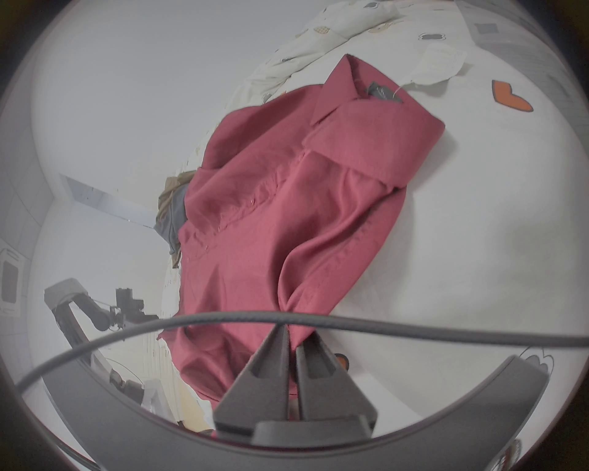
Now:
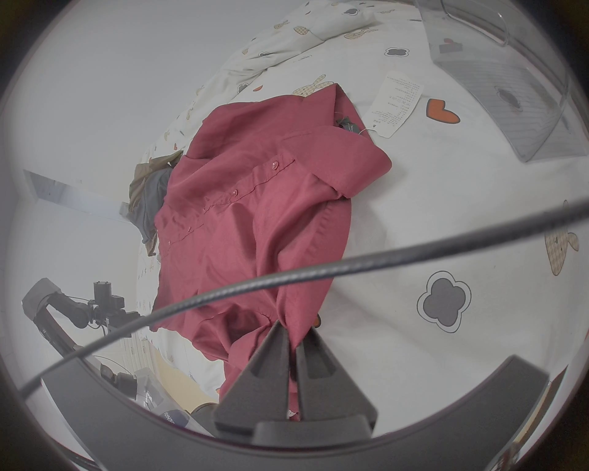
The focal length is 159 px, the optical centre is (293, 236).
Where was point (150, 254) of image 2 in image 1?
[174, 266]
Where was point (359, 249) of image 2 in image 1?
[427, 313]
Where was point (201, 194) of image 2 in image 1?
[216, 211]
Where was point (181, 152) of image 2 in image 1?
hidden
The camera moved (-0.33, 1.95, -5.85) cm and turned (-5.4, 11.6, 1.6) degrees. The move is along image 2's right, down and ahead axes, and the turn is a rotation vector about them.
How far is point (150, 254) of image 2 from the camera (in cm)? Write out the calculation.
Match in image 1: (174, 266)
Lens distortion: too large to triangulate
Estimated depth ≈ 54.2 cm
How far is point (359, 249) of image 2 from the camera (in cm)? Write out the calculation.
Match in image 1: (427, 313)
Lens distortion: too large to triangulate
Estimated depth ≈ 13.6 cm
